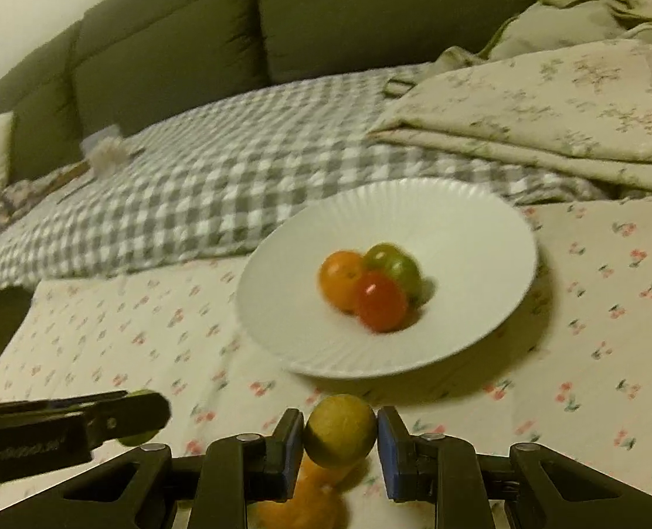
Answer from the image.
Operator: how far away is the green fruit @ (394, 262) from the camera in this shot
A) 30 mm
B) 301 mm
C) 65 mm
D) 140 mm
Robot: B
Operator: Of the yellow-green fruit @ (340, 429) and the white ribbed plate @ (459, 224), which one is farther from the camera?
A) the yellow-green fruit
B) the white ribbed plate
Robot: B
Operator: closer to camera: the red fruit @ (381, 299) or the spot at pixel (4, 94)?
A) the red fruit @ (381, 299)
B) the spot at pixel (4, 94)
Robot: A
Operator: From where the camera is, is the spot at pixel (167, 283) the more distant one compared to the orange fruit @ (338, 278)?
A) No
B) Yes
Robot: B
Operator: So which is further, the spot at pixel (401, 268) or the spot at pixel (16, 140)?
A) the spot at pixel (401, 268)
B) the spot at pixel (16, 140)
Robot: B
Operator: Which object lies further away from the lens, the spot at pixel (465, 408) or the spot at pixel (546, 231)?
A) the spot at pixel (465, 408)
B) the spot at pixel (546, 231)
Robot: B
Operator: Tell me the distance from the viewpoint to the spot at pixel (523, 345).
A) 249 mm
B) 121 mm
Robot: A
